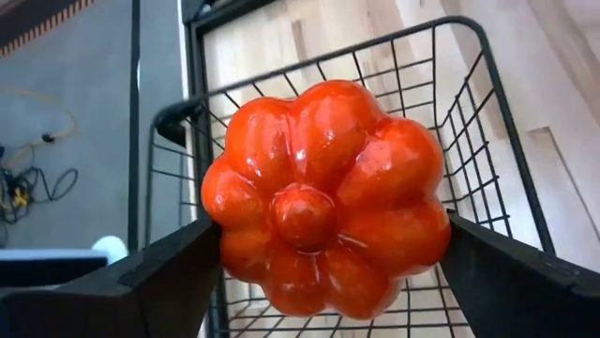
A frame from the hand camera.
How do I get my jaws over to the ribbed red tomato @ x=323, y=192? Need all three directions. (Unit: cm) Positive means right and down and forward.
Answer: -0.4, -2.0, -1.7
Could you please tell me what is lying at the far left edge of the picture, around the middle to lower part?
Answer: Tangled cables
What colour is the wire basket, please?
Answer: The wire basket is black.
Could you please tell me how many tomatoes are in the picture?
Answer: There is one tomato.
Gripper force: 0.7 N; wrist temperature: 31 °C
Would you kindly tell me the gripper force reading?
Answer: The gripper force reading is 0.7 N.
